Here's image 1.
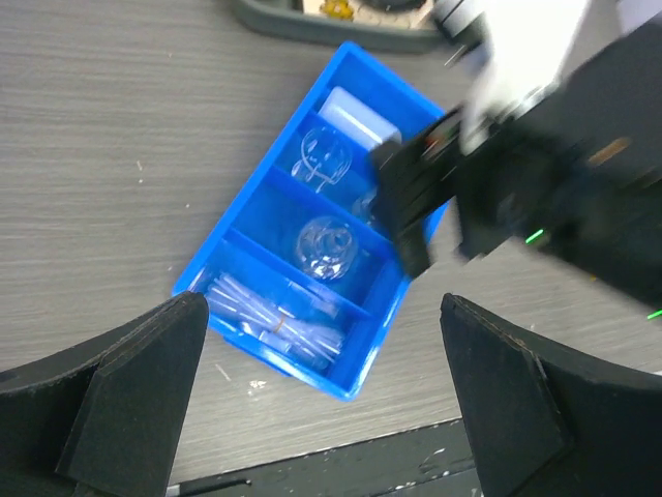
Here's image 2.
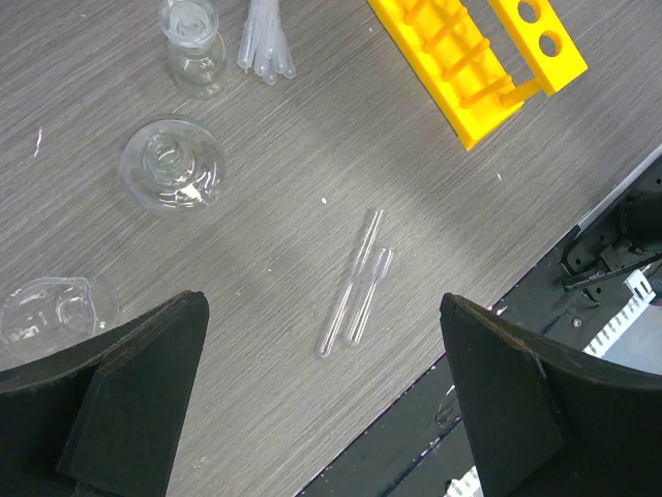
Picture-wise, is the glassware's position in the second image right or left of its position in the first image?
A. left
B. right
A

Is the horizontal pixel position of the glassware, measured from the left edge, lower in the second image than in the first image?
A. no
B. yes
B

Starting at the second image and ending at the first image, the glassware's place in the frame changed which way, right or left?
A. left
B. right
B

